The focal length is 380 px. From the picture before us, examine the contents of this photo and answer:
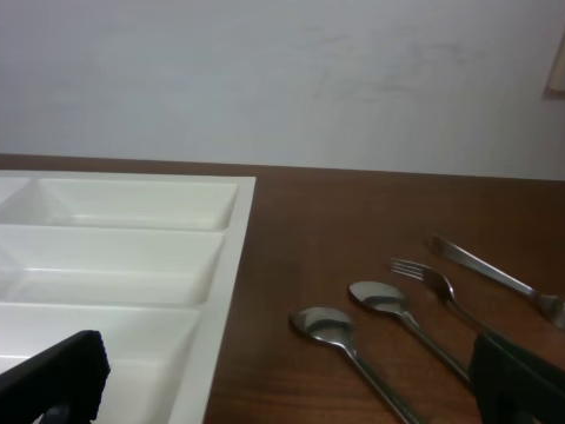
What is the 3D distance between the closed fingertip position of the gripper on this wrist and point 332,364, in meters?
0.217

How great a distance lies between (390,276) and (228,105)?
35.3 cm

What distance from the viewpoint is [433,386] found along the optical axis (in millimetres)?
278

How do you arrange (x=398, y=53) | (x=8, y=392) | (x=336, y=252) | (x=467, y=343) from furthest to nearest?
(x=398, y=53)
(x=336, y=252)
(x=467, y=343)
(x=8, y=392)

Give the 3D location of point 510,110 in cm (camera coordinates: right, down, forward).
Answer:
(33.7, -15.1, 55.9)

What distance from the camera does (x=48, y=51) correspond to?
1.814ft

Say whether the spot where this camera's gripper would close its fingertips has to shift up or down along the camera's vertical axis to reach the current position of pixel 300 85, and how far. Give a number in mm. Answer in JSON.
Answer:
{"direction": "up", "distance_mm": 220}

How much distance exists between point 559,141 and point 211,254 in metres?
0.557

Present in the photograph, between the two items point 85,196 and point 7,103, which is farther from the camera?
point 7,103

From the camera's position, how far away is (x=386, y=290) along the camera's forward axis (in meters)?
0.364

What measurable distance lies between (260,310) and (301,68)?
0.362m

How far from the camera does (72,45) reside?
0.547 meters

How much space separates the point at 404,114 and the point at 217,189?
310 millimetres

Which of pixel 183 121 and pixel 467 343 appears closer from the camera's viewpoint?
pixel 467 343

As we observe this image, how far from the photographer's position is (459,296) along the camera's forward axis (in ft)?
1.187

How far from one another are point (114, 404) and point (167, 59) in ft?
1.507

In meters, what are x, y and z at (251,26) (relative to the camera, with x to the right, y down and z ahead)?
(-0.043, -0.255, 0.522)

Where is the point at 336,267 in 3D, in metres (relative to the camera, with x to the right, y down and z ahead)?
(0.055, 0.058, 0.394)

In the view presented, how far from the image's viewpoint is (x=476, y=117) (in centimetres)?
56.8

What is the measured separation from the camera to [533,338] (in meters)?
0.319

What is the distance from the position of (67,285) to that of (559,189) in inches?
26.29

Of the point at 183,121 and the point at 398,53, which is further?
the point at 183,121

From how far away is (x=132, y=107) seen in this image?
58.8 centimetres

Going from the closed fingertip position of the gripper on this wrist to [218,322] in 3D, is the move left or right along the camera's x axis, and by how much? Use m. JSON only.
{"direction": "left", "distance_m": 0.044}

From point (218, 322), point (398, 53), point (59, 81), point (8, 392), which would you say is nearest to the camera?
point (8, 392)

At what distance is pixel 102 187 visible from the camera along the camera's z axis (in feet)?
1.484

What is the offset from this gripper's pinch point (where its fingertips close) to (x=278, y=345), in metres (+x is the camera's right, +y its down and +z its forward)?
(-0.003, 0.073, 0.211)
